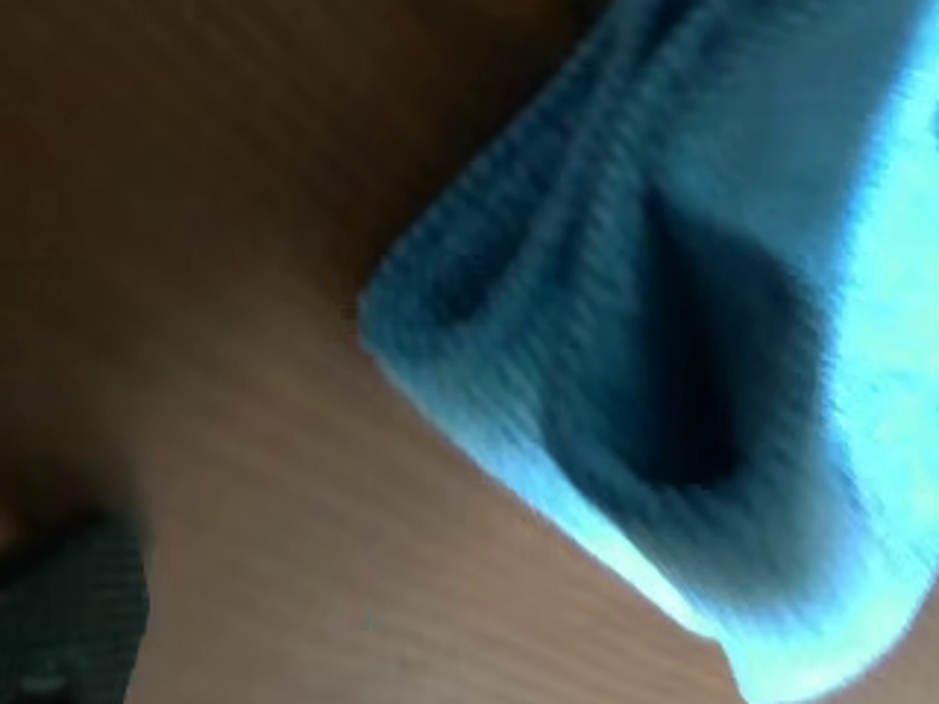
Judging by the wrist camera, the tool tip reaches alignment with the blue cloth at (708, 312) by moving up.
